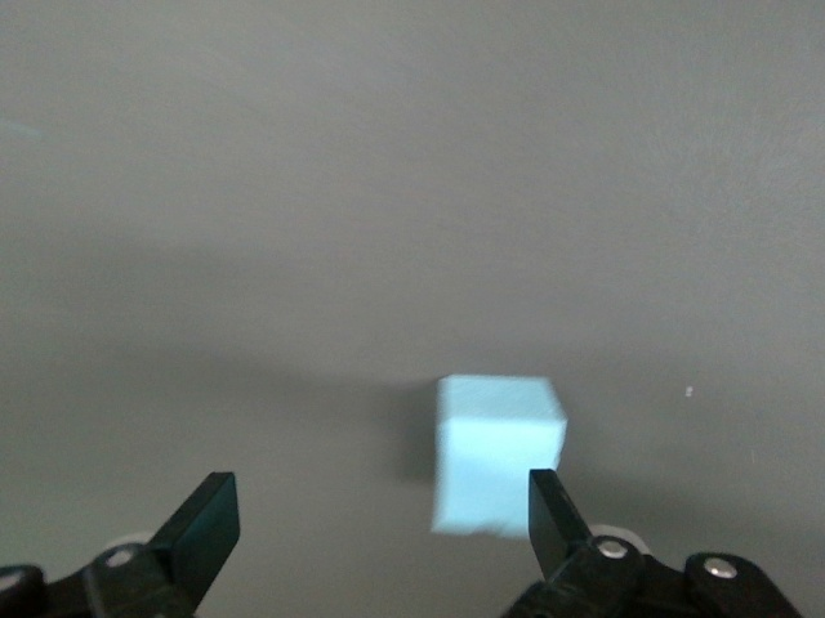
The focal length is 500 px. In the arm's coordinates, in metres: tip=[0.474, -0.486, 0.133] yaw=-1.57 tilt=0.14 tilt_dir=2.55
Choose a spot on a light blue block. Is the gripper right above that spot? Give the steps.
Light blue block: pixel (503, 425)
Where the gripper would land: (417, 370)
Gap right in the image ≈ 0.046 m
Gap up in the image ≈ -0.006 m
Image right, in the arm's axes = (cos(yaw), sin(yaw)) = (cos(-1.57), sin(-1.57)) = (0.001, -1.000)
Image up, in the arm's axes = (-sin(yaw), cos(yaw)) = (1.000, 0.001)
Move = gap right × image right + gap up × image up = 0.046 × (0.001, -1.000) + (-0.006) × (1.000, 0.001) = (-0.006, -0.046) m
Target = tip + move = (0.474, -0.486) + (-0.006, -0.046) = (0.468, -0.532) m
Distance to move = √((-0.006)² + (-0.046)²) = 0.046 m
Lined up (within 0.02 m)? 0.046 ≥ 0.02, so no
